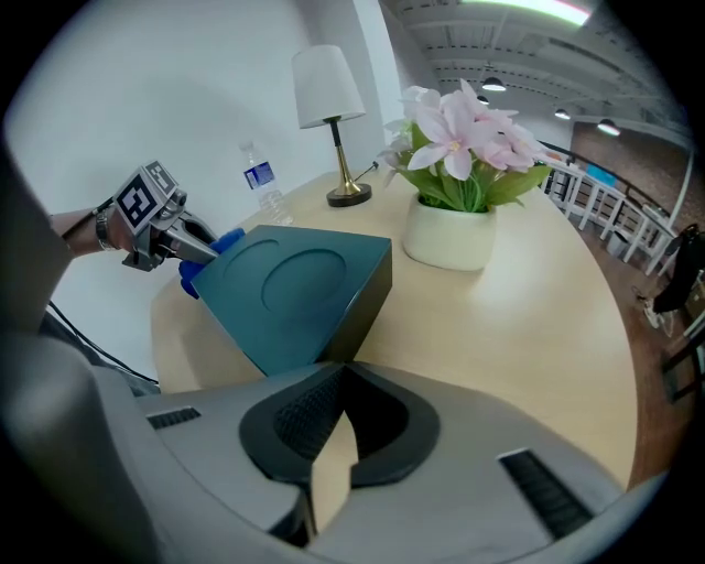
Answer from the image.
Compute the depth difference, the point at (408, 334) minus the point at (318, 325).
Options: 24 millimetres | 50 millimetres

50 millimetres

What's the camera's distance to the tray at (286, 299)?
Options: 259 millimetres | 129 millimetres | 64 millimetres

129 millimetres

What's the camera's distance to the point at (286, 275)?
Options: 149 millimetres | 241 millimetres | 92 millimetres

149 millimetres

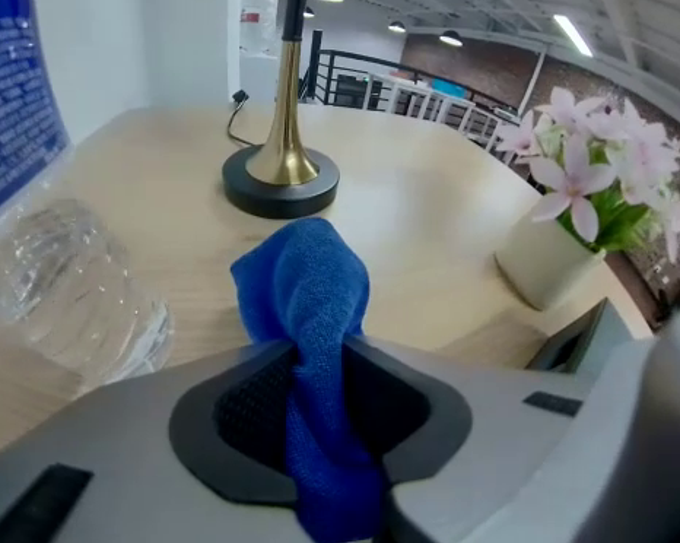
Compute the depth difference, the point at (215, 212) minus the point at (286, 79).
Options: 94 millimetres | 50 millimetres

50 millimetres

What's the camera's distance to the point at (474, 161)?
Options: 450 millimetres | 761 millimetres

450 millimetres

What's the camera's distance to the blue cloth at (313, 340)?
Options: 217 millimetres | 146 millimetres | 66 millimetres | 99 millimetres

99 millimetres

